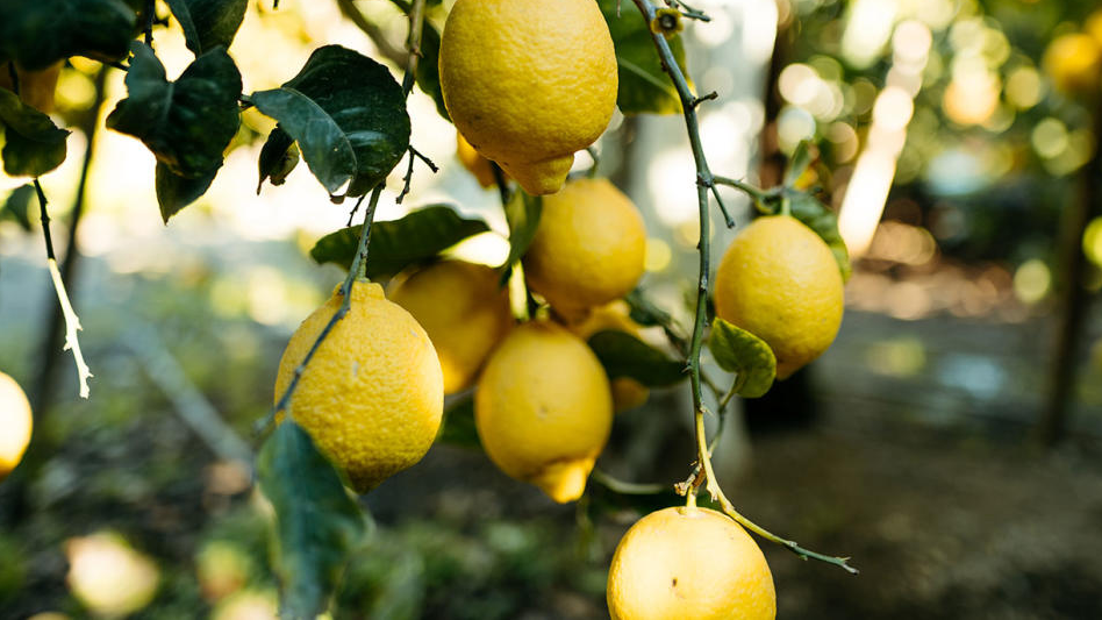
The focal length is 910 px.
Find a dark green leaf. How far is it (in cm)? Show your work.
Position in the image: (399, 241)
Endpoints: (313, 257), (485, 223)
Size in pixels = sqrt((485 - 313)**2 + (257 - 223)**2) = 175 px
True size ~ 9.0 cm
Distance from the camera = focal length * true size / size in pixels = 910 * 9.0 / 175 = 46.8 cm
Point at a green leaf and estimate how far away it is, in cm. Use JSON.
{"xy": [45, 9], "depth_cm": 29.3}
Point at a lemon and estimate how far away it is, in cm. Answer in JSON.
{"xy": [528, 70], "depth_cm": 35.5}
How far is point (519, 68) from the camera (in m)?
0.35
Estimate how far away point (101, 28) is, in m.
0.30
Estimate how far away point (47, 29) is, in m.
0.29
